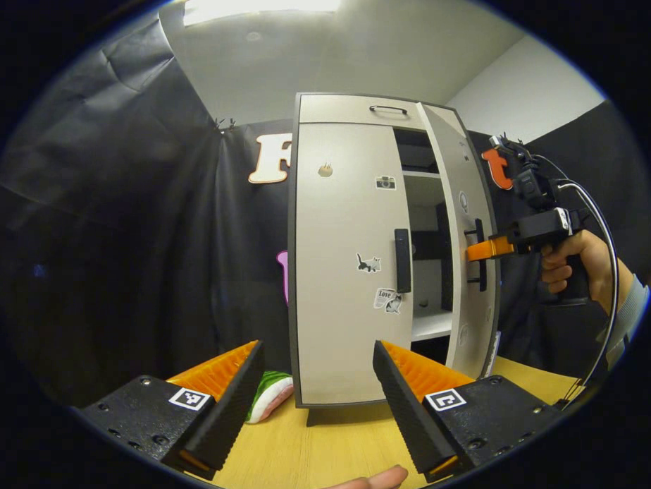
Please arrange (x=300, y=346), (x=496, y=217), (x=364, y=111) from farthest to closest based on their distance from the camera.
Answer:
1. (x=496, y=217)
2. (x=364, y=111)
3. (x=300, y=346)

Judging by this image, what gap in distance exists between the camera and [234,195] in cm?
92.4

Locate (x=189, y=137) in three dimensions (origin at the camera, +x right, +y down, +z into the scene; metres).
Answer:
(-0.507, -0.453, 0.640)

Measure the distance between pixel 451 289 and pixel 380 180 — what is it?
510 millimetres

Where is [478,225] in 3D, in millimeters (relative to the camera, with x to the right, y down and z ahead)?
(309, -44, 379)

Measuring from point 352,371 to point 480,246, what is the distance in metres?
0.392

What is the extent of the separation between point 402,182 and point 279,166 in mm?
637

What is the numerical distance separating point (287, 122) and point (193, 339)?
1.210 meters

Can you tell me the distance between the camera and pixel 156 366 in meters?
0.419

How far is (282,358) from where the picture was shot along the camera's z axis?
846 mm

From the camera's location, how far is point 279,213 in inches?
36.07

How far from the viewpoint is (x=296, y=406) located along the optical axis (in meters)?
0.417

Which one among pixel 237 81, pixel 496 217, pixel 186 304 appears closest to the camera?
pixel 186 304

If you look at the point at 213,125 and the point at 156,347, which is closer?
the point at 156,347

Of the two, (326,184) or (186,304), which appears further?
(186,304)

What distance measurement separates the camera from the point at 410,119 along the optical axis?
53.1cm

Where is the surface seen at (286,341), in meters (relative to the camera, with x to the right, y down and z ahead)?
(-0.163, 0.462, 0.860)

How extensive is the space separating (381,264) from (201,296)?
2.390 feet

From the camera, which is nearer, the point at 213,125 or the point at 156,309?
the point at 156,309

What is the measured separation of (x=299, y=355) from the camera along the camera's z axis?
0.422 meters

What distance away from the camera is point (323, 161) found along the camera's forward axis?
1.599 feet

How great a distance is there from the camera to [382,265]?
0.456 metres

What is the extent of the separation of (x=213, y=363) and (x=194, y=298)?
0.783 metres
